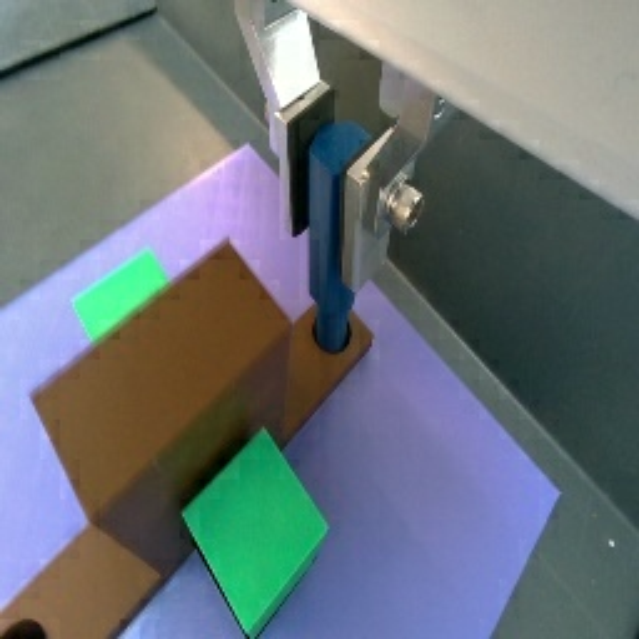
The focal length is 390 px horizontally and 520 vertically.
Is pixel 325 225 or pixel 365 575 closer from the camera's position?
pixel 325 225

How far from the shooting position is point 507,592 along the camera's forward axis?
0.160m

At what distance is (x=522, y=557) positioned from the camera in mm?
166

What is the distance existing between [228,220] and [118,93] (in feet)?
0.661

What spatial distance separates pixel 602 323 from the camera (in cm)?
21.3

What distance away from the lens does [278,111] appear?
12.5 cm

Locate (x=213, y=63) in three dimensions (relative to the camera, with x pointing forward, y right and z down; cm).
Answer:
(36.6, -9.4, -18.1)

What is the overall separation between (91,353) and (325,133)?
0.290 feet

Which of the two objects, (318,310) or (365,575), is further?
(318,310)

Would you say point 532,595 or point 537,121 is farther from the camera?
point 532,595

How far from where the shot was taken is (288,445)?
176 millimetres

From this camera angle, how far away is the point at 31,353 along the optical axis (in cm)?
18.2

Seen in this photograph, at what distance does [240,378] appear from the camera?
10.4 centimetres

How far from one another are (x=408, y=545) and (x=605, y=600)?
0.453 ft

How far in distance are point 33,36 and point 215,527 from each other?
39.8 centimetres

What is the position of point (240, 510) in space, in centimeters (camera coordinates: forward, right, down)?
(11.2, -2.1, 4.1)

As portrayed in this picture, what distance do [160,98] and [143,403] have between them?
314mm

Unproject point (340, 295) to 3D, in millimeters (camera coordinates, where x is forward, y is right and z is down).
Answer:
(164, 12, -7)

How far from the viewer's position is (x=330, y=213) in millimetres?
132

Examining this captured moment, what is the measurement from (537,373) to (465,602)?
13.4 centimetres

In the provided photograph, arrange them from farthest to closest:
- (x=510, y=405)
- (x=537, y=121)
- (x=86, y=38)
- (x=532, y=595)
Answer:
(x=86, y=38), (x=510, y=405), (x=532, y=595), (x=537, y=121)

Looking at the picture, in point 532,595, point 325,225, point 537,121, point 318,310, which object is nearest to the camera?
point 537,121

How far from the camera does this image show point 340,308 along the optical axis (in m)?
0.171
